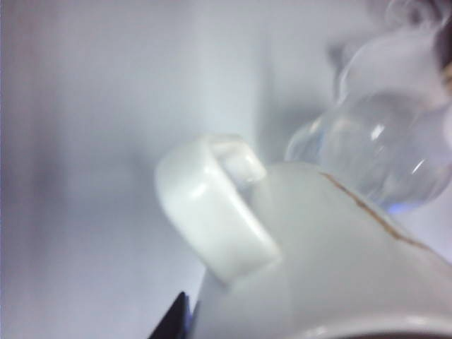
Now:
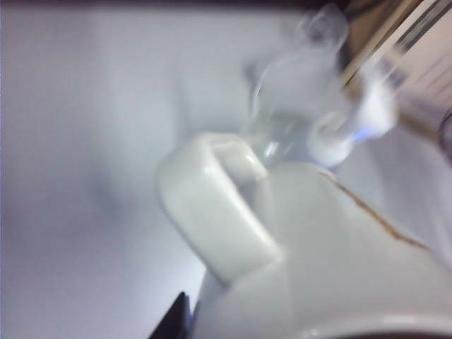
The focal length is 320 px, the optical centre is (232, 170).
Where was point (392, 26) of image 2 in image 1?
out of view
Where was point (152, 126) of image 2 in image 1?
[233, 102]
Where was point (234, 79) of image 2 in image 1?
[322, 59]
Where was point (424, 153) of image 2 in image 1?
out of view
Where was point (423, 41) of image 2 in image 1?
out of view
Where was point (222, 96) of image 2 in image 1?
[307, 77]
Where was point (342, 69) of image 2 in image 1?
[443, 58]
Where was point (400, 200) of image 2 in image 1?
out of view
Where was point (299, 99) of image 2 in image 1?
[390, 88]
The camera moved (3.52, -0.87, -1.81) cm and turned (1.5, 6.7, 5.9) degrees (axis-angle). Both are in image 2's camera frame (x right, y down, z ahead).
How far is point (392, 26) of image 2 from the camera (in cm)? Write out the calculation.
In image 1: out of view, so can't triangulate
Estimated depth ≈ 30.9 cm
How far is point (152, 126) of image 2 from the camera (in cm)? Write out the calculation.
In image 1: (233, 102)
Lens distortion: small
With the camera's turn undone = (233, 102) rotated by (-1.5, -6.7, -5.9) degrees = (189, 112)
Parallax in x = 189 - 152 = 37 px
Pixels from centre = 189 - 232 = -43 px
Depth = (focal length * move right - pixels from centre * move ahead) / parallax = (320 * 3.52 - (-43) * (-1.81)) / 37 = (1126.4 - 77.83) / 37 = 1048.57 / 37 = 28.3 cm
